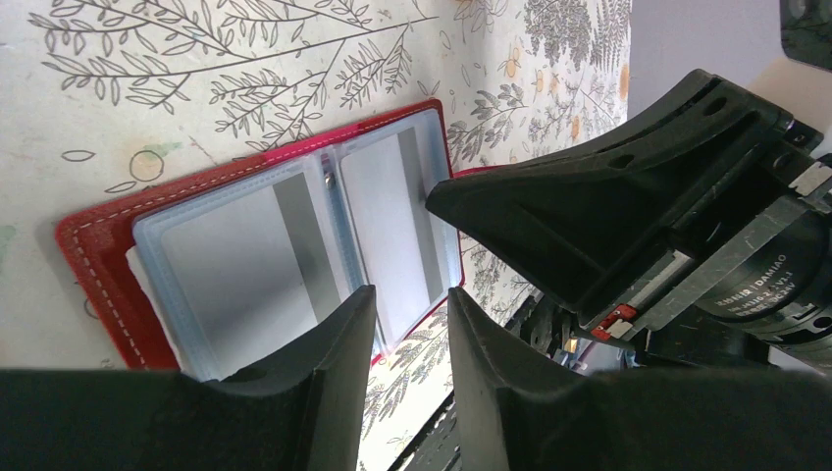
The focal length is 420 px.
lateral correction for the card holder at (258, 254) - left
